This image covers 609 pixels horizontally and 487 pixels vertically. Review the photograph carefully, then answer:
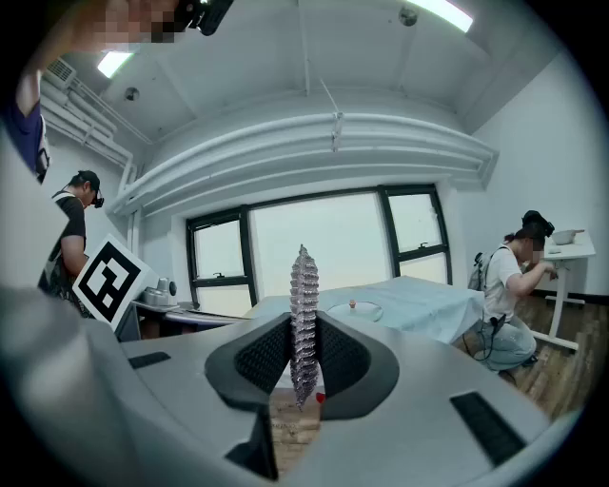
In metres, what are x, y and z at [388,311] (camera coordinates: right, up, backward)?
(0.438, -0.354, -0.631)

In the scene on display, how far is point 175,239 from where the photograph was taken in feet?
4.951

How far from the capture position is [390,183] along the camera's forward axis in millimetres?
1543

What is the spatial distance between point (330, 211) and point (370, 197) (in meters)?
0.559

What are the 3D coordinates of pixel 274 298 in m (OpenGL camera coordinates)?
(-0.259, -0.509, -1.246)

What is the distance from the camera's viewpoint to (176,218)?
1.548 meters

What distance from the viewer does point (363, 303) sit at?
796mm

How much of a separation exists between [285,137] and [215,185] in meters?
1.012

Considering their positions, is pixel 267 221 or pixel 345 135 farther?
pixel 267 221

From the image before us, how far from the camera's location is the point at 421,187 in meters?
1.565

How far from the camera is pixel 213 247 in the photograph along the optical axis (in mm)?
1748

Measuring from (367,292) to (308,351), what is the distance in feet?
3.477

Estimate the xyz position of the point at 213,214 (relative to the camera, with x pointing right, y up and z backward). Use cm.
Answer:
(-120.6, 37.6, -174.6)

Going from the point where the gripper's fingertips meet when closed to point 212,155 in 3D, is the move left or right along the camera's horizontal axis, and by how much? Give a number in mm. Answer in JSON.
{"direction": "left", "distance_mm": 749}

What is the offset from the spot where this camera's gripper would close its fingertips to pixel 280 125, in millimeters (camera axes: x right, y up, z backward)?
(-159, 911, -769)

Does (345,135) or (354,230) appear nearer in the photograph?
(345,135)

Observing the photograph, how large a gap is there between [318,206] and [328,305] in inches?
47.14

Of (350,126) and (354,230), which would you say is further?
(354,230)

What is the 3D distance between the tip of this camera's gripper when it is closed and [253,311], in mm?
997

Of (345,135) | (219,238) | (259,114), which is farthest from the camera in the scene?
(219,238)

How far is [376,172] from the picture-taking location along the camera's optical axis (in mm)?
1359

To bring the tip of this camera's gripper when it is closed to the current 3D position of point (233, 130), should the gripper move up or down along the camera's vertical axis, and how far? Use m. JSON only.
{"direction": "up", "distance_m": 0.919}

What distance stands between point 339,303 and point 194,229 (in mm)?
2062

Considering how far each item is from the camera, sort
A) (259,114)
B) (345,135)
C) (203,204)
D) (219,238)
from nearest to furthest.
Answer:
(259,114), (345,135), (203,204), (219,238)

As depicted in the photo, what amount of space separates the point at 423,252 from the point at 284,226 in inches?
70.73

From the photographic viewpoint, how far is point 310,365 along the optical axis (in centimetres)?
8.9

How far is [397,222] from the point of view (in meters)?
1.591
